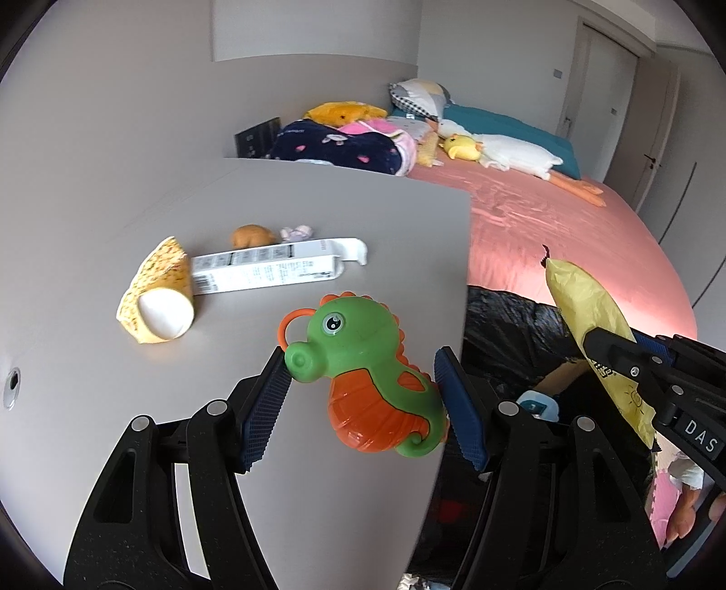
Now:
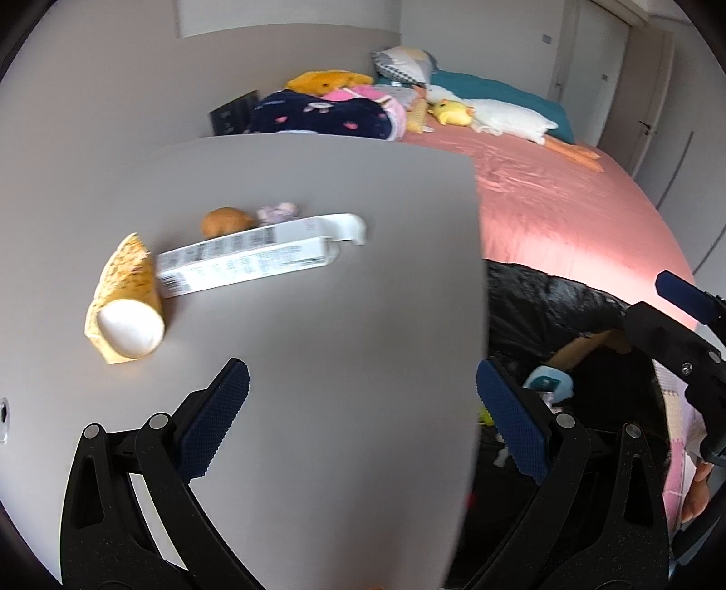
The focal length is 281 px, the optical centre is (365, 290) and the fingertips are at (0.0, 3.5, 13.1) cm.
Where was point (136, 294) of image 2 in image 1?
[176, 286]
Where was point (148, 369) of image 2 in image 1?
[174, 351]
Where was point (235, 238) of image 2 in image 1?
[261, 251]
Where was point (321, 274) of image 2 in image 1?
[330, 286]
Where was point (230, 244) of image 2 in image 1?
[256, 255]
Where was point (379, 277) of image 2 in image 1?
[376, 292]
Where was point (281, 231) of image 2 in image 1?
[299, 248]
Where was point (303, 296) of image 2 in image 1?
[313, 303]
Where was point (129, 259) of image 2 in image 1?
[166, 258]
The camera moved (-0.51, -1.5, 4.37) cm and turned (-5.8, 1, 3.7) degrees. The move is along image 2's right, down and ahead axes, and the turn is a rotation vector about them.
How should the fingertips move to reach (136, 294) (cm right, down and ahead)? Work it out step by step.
Match in image 1: (176, 286)
Lens distortion: too large to triangulate
Depth ≈ 13.7 cm
Right of the camera ≈ -14.9 cm
Down from the camera ≈ 0.2 cm
From the fingertips = (right, down, depth) - fingertips = (-14.9, 0.2, 13.7) - (0.0, 3.5, 13.1) = (-14.9, -3.3, 0.6) cm
If I closed now, would that point be between the fingertips? no
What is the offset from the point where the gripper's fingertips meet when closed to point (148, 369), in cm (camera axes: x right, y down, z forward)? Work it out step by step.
Match in image 1: (174, 351)
Lens distortion: too large to triangulate
Depth ≈ 15.0 cm
Right of the camera ≈ -15.6 cm
Down from the camera ≈ 5.6 cm
From the fingertips = (right, down, depth) - fingertips = (-15.6, 5.6, 15.0) - (0.0, 3.5, 13.1) = (-15.6, 2.1, 1.9) cm
If I closed now, would that point be between the fingertips? no
